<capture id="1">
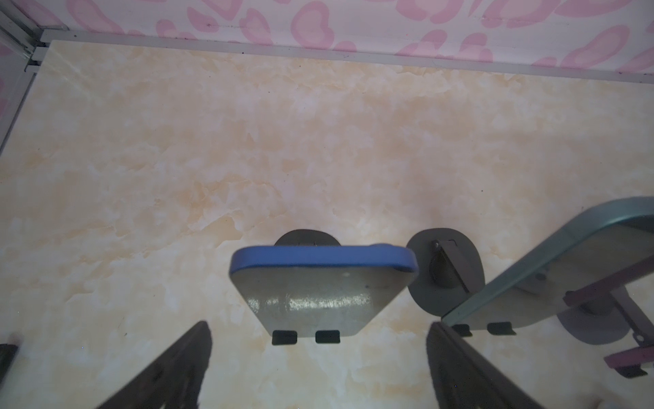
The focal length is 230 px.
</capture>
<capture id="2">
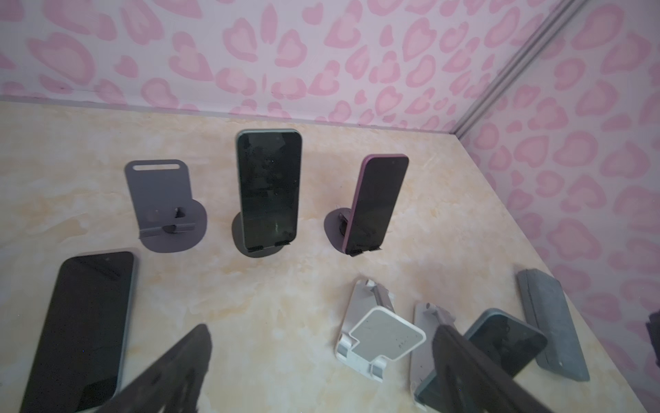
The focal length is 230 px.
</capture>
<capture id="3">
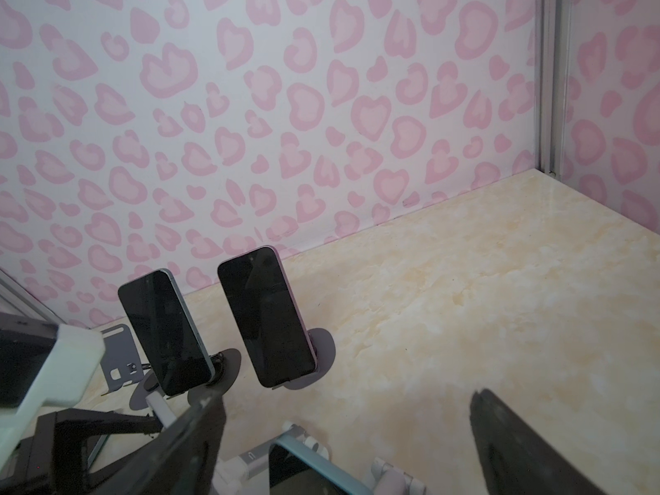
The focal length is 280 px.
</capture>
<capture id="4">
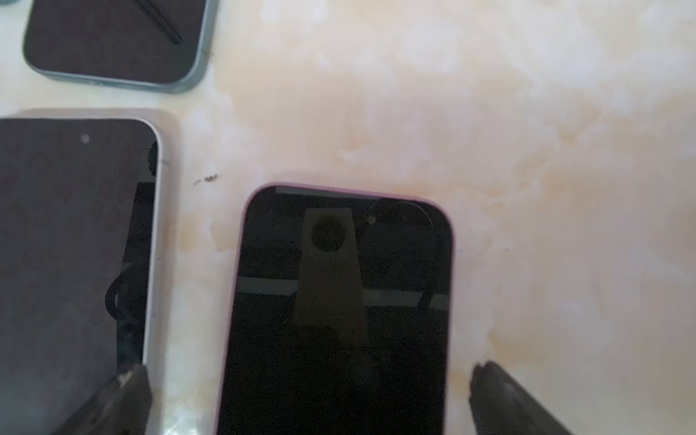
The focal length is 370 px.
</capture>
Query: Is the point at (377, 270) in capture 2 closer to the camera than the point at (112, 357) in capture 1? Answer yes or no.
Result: No.
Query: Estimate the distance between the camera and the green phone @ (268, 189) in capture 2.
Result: 0.269 m.
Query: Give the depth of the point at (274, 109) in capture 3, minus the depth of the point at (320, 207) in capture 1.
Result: 0.251 m.
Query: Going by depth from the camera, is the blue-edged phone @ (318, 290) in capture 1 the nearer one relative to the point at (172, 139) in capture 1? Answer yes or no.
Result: Yes.
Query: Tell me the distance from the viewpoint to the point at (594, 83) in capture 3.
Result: 0.394 m.
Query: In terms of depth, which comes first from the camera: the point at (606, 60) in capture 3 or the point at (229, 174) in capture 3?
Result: The point at (606, 60) in capture 3.
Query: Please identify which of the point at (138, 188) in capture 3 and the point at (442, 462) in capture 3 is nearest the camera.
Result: The point at (442, 462) in capture 3.
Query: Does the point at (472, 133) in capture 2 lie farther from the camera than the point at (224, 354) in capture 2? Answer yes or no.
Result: Yes.
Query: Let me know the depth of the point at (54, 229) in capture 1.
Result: 0.240 m.
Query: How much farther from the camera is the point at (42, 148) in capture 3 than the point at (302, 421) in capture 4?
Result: 0.422 m.
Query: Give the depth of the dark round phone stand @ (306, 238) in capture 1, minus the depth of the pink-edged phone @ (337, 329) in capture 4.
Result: 0.117 m.
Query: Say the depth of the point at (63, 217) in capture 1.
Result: 0.243 m.
